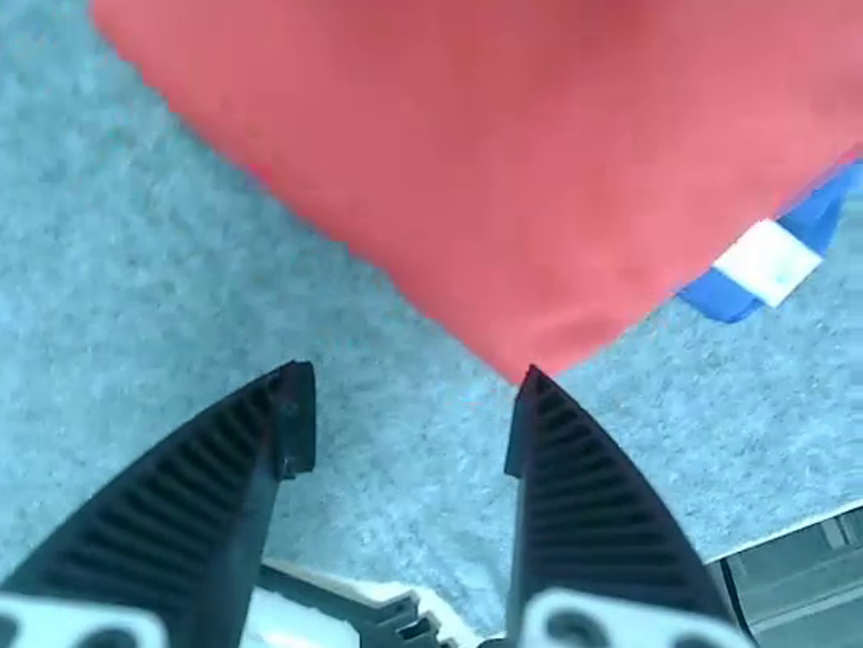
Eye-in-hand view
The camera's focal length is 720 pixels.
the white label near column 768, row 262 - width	1.8 cm
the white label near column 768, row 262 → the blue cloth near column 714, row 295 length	1.5 cm
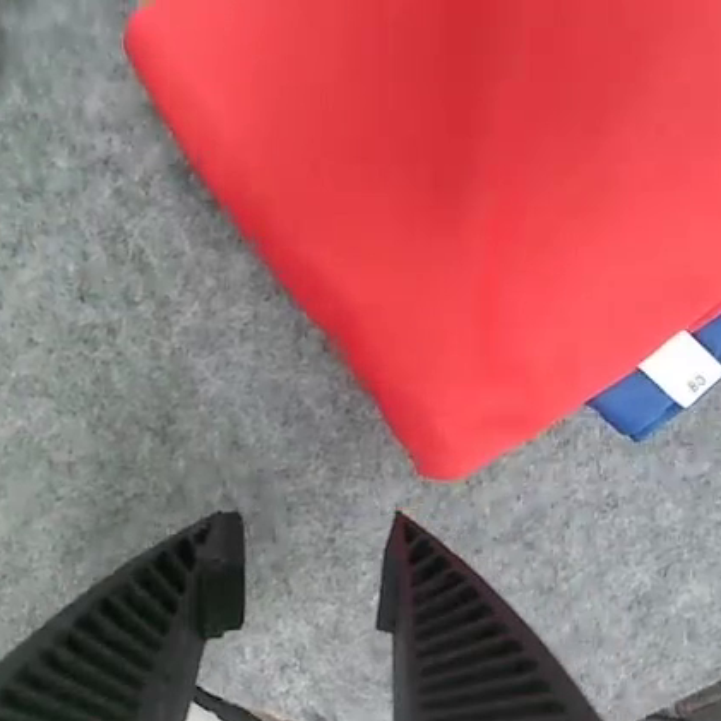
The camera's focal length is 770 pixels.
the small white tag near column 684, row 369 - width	1.6 cm
